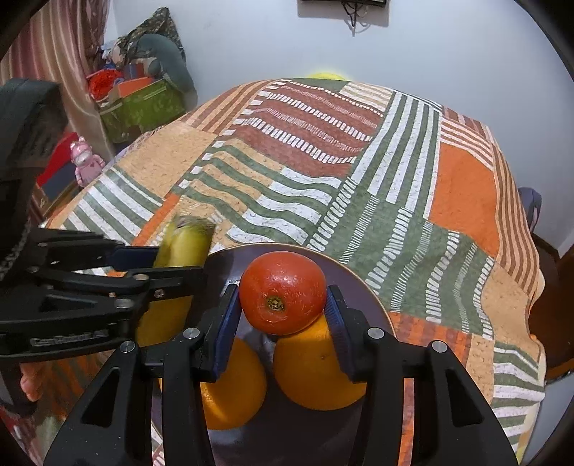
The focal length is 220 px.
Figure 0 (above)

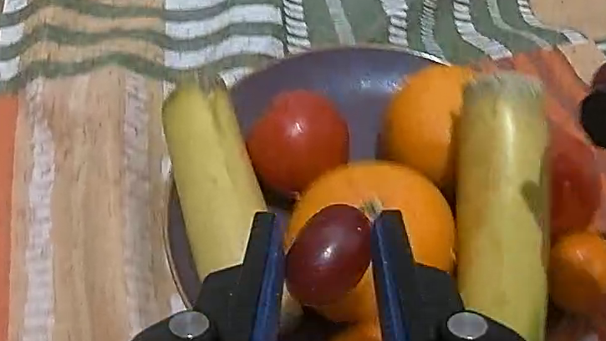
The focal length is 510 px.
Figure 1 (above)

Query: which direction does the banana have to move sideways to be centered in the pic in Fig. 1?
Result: Left
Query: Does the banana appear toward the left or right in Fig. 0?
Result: Left
